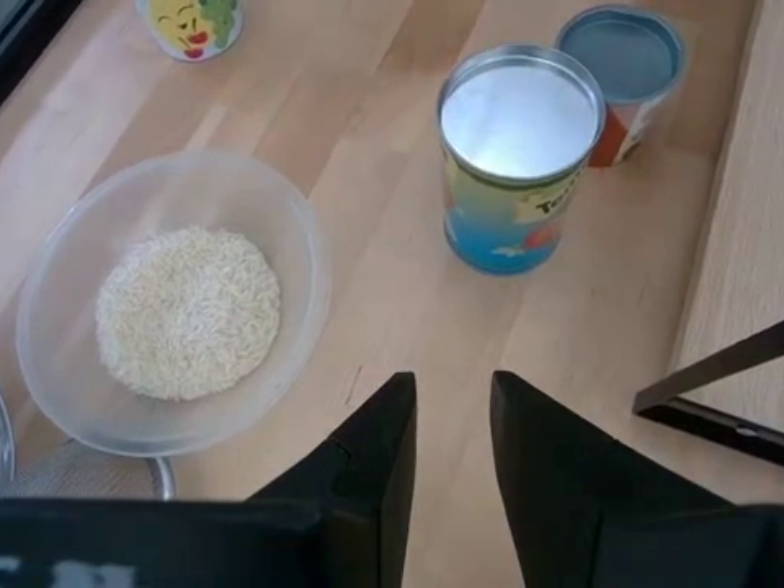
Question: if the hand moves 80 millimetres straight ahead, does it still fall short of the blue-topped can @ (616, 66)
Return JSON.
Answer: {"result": true}

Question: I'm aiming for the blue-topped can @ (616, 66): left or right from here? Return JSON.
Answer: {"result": "right"}

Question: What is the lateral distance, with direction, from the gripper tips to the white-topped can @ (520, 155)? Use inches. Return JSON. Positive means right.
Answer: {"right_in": 1.4}

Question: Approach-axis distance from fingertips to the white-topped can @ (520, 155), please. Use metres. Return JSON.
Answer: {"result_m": 0.122}

